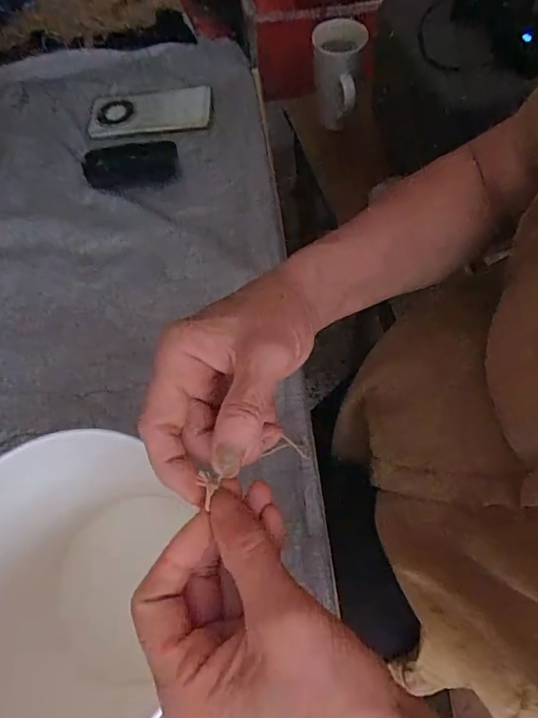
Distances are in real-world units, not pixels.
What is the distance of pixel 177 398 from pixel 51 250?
14.39 inches

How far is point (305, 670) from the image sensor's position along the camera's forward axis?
17.4 cm

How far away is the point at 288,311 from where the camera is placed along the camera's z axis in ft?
0.824

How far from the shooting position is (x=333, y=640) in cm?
17.9

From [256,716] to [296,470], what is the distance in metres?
0.211

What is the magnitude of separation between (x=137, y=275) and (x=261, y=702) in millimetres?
405

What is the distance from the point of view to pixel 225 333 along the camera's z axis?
0.791 feet

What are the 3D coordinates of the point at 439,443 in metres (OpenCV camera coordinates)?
(0.142, 0.070, 0.381)

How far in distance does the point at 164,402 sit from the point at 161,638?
10.4 cm

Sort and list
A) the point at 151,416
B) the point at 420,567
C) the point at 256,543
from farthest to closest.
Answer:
the point at 420,567 → the point at 151,416 → the point at 256,543

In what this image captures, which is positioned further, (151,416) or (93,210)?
(93,210)

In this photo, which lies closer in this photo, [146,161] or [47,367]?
[47,367]

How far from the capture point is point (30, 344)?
1.519ft

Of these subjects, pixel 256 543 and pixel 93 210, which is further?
pixel 93 210

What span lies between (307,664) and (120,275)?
0.413 metres

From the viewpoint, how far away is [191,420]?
245 mm

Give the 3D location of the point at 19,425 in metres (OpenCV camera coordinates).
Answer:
(-0.232, 0.062, 0.426)

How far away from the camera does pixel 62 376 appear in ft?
1.458

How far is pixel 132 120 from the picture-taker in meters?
0.584

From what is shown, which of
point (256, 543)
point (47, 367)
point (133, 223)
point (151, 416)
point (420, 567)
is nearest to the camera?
point (256, 543)

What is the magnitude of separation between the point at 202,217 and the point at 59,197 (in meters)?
0.173

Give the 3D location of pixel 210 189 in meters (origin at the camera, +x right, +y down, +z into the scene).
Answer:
(-0.068, -0.194, 0.526)

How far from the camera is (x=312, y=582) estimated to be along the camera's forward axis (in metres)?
0.346
